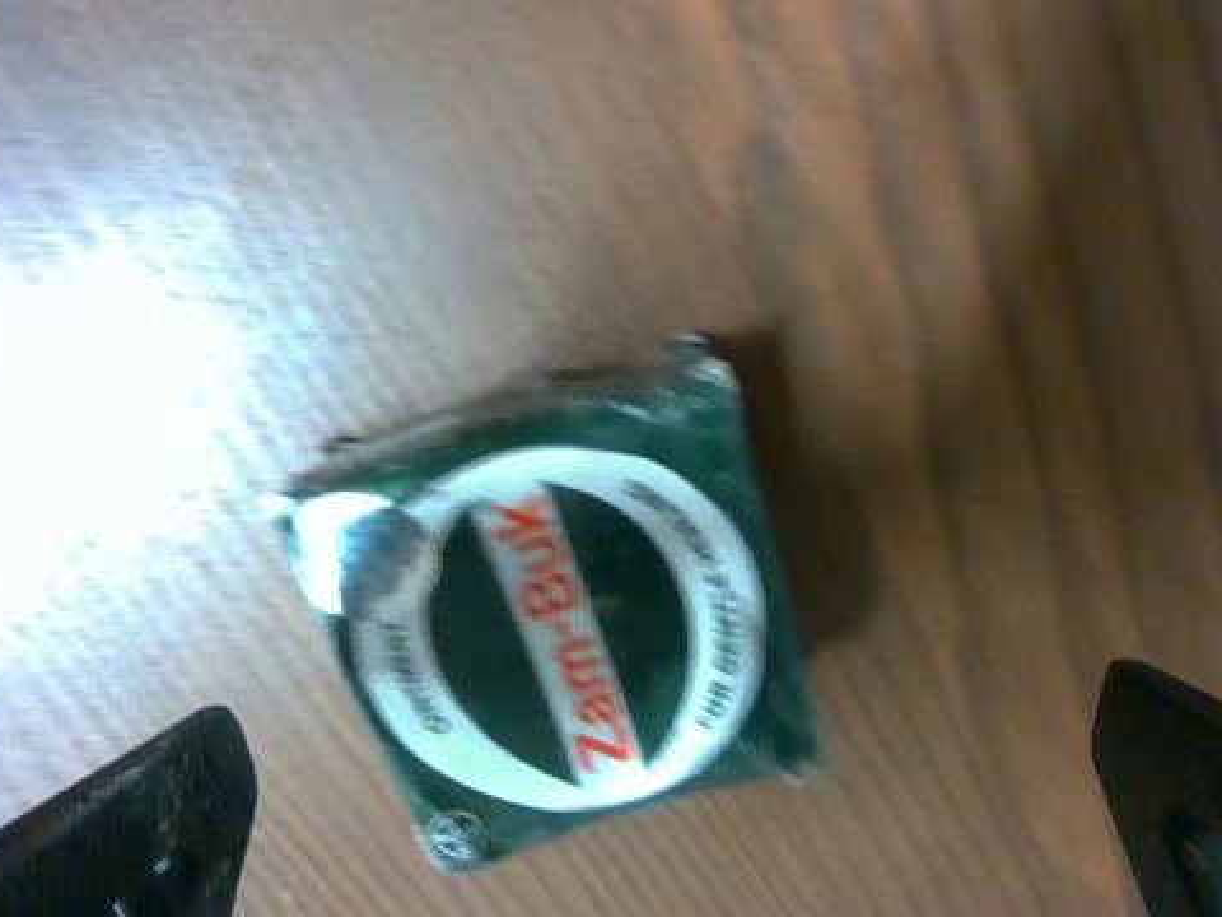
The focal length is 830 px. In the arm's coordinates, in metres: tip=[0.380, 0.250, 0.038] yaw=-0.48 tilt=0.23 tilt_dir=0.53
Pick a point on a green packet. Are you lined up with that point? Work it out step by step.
Green packet: at (538, 571)
Spot straight below the gripper: (629, 674)
Gap right in the picture ≈ -0.012 m
Gap up in the picture ≈ 0.016 m
Picture right, in the arm's axes = (cos(yaw), sin(yaw)) = (cos(-0.48), sin(-0.48)) = (0.887, -0.462)
Picture up, in the arm's axes = (-sin(yaw), cos(yaw)) = (0.462, 0.887)
Move = gap right × picture right + gap up × picture up = -0.012 × (0.887, -0.462) + 0.016 × (0.462, 0.887) = (-0.003, 0.020) m
New position = tip + move = (0.380, 0.250) + (-0.003, 0.020) = (0.377, 0.270) m
Length of the move = √((-0.003)² + 0.020²) = 0.02022 m
Lined up (within 0.02 m)? 0.02022 ≥ 0.02, so no
